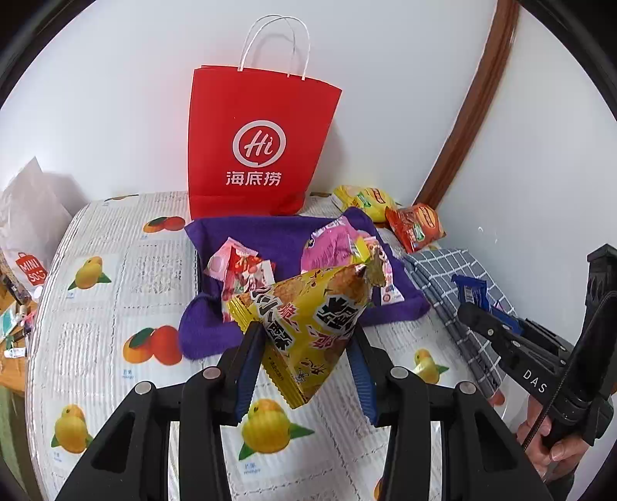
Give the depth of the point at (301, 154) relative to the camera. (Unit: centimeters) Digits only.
37
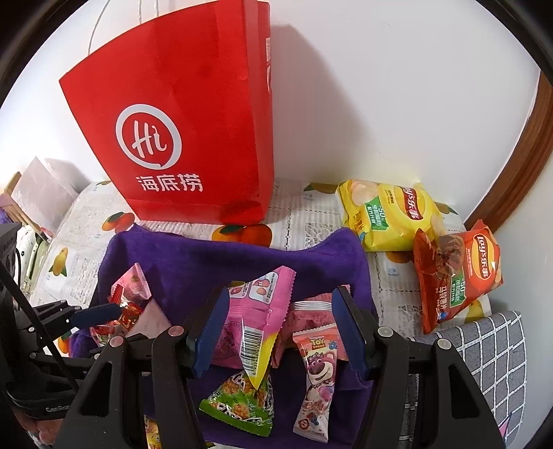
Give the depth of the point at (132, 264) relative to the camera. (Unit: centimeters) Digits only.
24
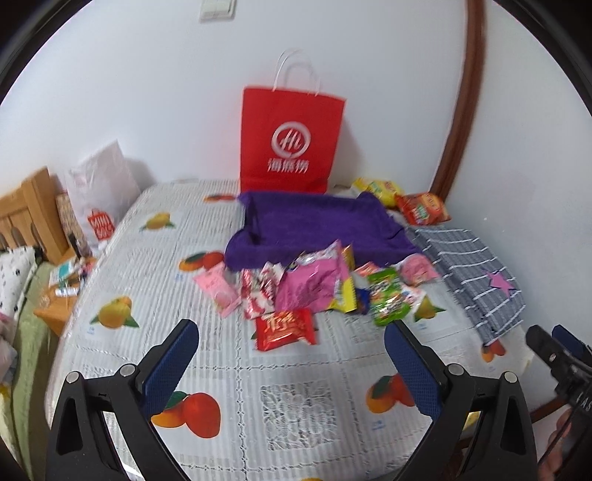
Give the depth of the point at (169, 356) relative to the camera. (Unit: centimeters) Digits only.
8
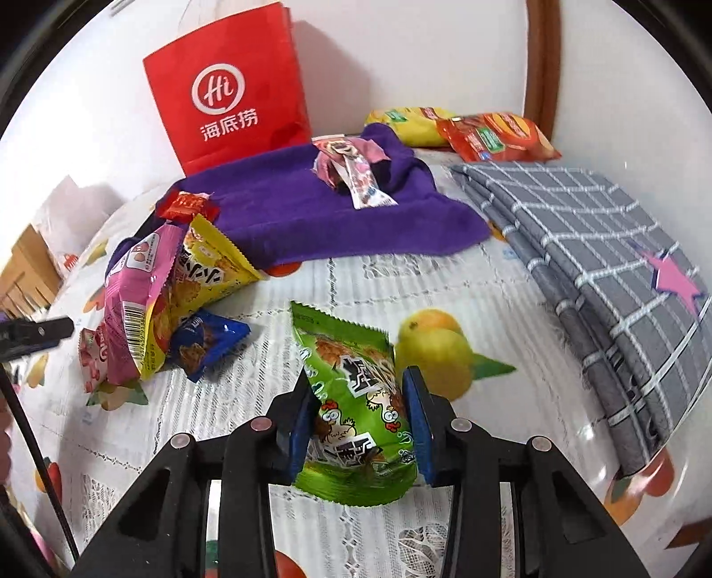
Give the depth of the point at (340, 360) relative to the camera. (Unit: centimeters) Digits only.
10
